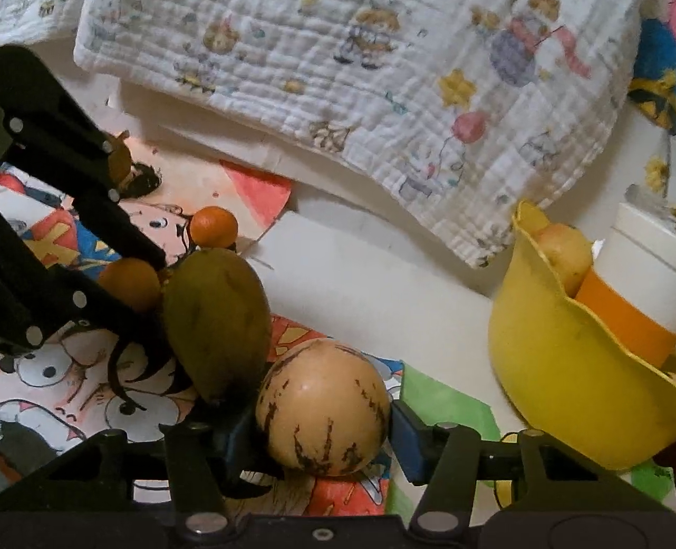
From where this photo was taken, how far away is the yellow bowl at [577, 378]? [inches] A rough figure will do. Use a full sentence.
The yellow bowl at [577, 378] sits 7 in from the camera.

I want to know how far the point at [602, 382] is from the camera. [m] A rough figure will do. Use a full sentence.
The estimated depth of the point at [602, 382] from the camera is 0.16 m.

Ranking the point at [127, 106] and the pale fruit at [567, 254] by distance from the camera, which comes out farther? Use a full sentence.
Between the pale fruit at [567, 254] and the point at [127, 106], the one that lies farther from the camera is the point at [127, 106].

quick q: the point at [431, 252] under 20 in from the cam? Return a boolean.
true

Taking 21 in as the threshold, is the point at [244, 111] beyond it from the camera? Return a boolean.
false

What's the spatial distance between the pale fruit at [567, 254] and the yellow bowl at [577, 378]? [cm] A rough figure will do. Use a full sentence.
The real-world distance between the pale fruit at [567, 254] and the yellow bowl at [577, 378] is approximately 9 cm.

